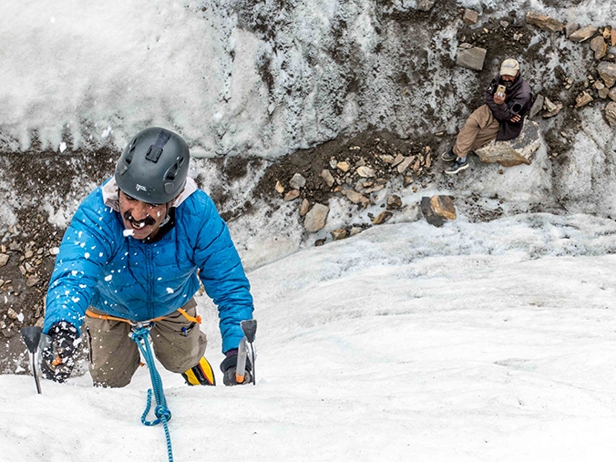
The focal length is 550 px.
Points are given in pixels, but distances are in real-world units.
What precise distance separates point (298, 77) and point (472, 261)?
9.94 ft

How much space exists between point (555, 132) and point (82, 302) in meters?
6.26

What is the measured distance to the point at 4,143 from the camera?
643 cm

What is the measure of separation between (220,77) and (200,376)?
11.9 feet

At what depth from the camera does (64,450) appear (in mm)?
2316

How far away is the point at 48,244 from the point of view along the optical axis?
21.1 ft

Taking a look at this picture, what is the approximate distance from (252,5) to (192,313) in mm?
4031

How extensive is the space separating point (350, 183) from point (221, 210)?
5.36ft

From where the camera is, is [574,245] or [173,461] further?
[574,245]

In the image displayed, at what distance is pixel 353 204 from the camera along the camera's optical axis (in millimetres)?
6895

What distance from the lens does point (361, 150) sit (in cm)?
695

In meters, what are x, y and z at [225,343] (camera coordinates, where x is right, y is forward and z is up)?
(-0.52, 3.46, -0.71)

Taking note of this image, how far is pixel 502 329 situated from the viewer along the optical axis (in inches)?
185

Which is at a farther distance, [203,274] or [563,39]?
[563,39]

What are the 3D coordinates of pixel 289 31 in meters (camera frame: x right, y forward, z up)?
(-0.23, 6.67, 2.42)

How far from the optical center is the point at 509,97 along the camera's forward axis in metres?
6.44

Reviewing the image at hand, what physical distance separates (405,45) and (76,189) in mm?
4393

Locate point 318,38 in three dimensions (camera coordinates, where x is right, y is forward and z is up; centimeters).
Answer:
(13, 670, 235)

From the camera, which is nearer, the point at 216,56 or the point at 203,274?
the point at 203,274

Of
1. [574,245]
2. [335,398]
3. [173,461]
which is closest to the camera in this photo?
[173,461]

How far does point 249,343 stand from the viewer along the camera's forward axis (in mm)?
3391

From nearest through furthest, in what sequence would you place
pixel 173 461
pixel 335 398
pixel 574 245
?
pixel 173 461 < pixel 335 398 < pixel 574 245

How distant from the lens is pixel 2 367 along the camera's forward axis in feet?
20.2
